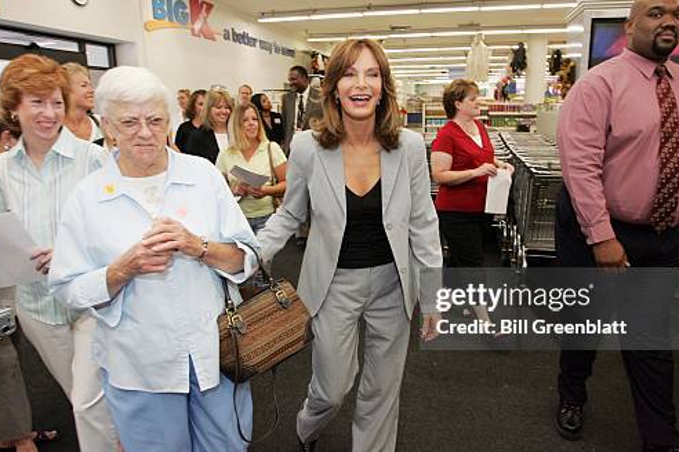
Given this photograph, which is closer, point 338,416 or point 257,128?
point 338,416

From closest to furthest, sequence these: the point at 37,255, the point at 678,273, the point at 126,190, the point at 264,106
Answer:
the point at 126,190, the point at 37,255, the point at 678,273, the point at 264,106

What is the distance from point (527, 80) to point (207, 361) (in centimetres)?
1748

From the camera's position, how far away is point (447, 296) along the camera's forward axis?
377cm

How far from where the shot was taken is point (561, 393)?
2.46 meters

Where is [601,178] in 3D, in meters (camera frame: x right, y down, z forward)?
(1.12, -0.20, 2.08)

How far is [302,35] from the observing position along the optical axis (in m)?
16.9

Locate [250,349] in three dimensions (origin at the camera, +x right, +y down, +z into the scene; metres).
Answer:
(-0.26, 0.36, 1.44)

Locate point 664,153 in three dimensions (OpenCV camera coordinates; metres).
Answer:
(1.33, -0.30, 1.98)

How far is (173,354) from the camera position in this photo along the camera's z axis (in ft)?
4.54

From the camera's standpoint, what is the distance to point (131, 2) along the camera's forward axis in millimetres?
8491

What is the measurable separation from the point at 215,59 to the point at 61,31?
14.8ft

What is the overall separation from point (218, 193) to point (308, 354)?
2077mm

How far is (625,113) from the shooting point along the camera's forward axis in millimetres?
1982

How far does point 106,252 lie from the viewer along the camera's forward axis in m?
1.36

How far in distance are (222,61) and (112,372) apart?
11.3m

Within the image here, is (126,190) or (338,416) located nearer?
(126,190)

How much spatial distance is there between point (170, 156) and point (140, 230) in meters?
0.24

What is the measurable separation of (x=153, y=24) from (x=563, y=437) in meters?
9.41

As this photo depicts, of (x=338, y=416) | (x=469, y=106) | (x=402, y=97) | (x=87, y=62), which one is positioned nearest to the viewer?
(x=338, y=416)

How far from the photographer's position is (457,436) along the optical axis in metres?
2.43

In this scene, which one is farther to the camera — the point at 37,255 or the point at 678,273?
the point at 678,273

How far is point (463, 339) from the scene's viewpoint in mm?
3479
